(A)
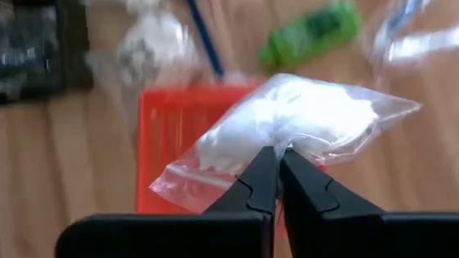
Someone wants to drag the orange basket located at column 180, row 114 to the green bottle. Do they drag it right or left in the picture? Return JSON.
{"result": "right"}
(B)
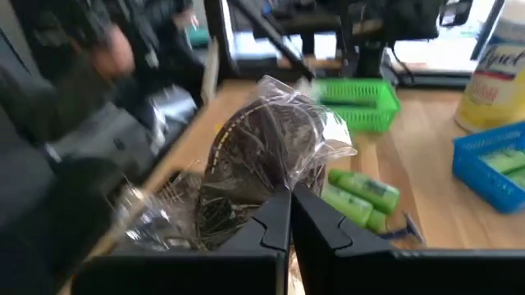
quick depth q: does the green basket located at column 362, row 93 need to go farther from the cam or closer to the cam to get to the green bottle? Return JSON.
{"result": "closer"}
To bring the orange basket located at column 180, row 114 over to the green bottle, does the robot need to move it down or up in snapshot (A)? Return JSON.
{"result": "up"}
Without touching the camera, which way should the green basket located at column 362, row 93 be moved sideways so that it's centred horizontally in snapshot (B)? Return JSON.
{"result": "left"}
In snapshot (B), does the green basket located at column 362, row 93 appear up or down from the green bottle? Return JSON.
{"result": "up"}
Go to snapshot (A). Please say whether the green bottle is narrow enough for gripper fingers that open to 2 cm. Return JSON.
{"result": false}
